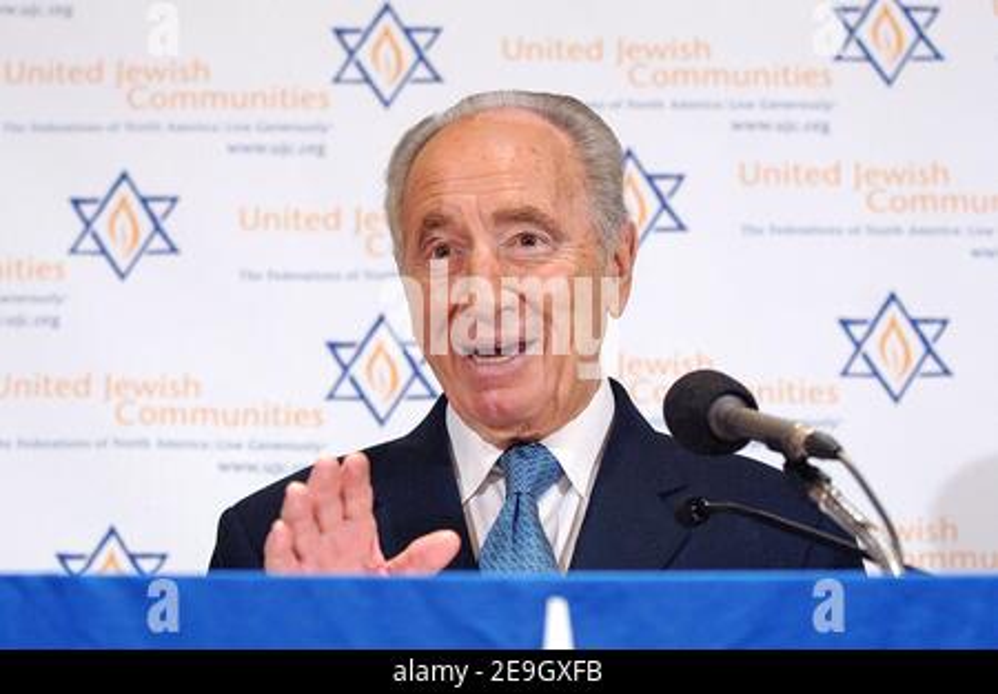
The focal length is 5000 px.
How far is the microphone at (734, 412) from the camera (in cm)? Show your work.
Edges: (687, 372), (836, 460)
Real span parallel to the image plane ≈ 10.1 cm
Apparent span = √((836 - 687)² + (460 - 372)²) = 173 px
Distance from the camera = focal length × real span / apparent span = 5000 × 10.1 / 173 = 291.9 cm
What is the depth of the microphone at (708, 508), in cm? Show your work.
Edges: (677, 512), (863, 548)
Real span parallel to the image plane ≈ 11.0 cm
Apparent span = √((863 - 677)² + (548 - 512)²) = 189 px
Distance from the camera = focal length × real span / apparent span = 5000 × 11.0 / 189 = 291.0 cm
